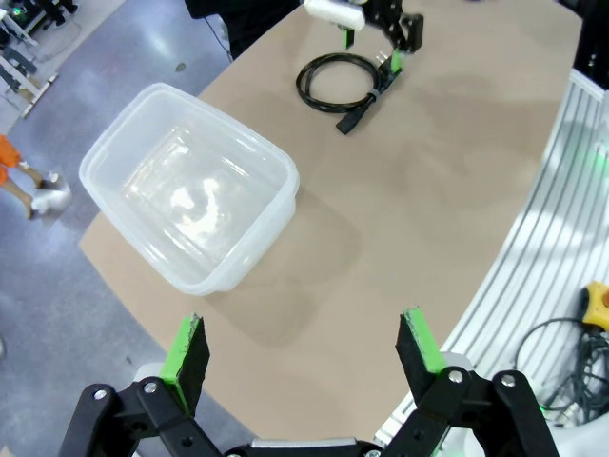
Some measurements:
Q1. Which is nearer to us in this shot, the spot at pixel (85, 145) or the spot at pixel (379, 174)?
A) the spot at pixel (379, 174)
B) the spot at pixel (85, 145)
A1. A

Q2. I need to know which is nearer the camera, the spot at pixel (314, 20) or the spot at pixel (548, 305).
A) the spot at pixel (548, 305)
B) the spot at pixel (314, 20)
A2. A

Q3. Does the spot at pixel (497, 227) lie farther from the camera than the spot at pixel (51, 121)?
A) No
B) Yes
A3. A

Q4. Is the spot at pixel (510, 349) nearer than 30 centimeters to the camera or not?
A) Yes
B) No
A4. B

Q5. how far is it the spot at pixel (314, 20) to the spot at pixel (51, 121)
A) 144.1 centimeters
B) 246.1 centimeters
A5. B

Q6. Estimate the true distance between the spot at pixel (85, 145) and the spot at pixel (548, 305).
A) 63.2 centimeters
B) 99.1 centimeters
C) 155.2 centimeters
D) 243.3 centimeters
A6. D

